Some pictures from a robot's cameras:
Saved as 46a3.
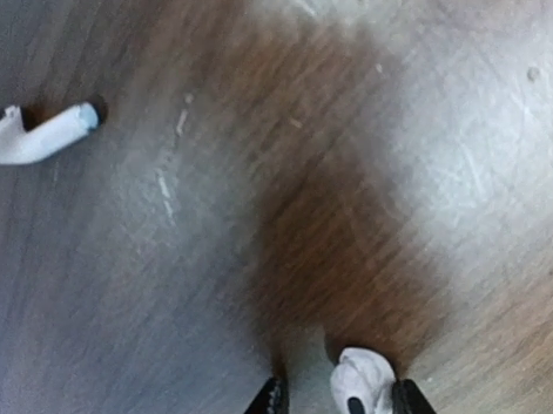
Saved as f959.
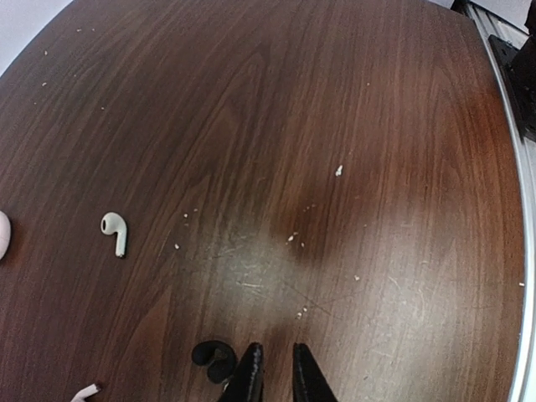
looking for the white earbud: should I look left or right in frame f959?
left
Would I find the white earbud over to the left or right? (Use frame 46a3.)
right
